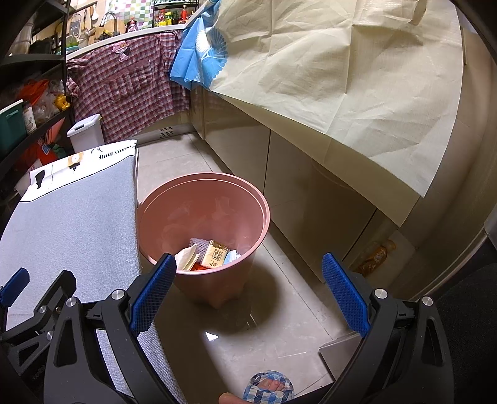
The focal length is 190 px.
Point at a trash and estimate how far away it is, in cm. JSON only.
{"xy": [207, 253], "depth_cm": 46.0}
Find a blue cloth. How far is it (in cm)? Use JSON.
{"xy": [201, 56], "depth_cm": 48.9}
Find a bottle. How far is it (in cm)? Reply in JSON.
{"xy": [376, 256], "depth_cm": 50.4}
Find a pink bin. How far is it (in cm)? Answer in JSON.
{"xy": [252, 199], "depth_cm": 39.0}
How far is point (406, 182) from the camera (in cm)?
12.7
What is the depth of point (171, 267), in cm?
10.1
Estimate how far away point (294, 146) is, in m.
0.367
